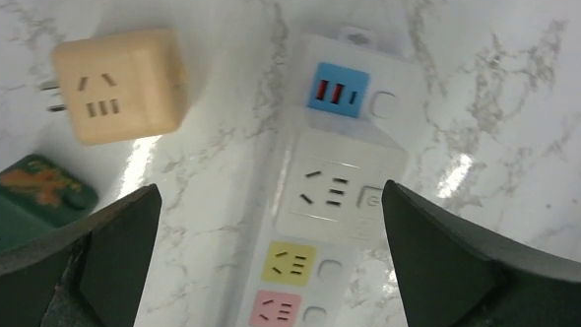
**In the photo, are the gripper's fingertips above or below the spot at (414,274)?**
above

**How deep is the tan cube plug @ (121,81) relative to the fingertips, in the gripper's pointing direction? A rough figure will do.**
7 cm

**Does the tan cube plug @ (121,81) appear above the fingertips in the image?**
yes

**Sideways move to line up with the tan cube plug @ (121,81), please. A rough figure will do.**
left 8 cm

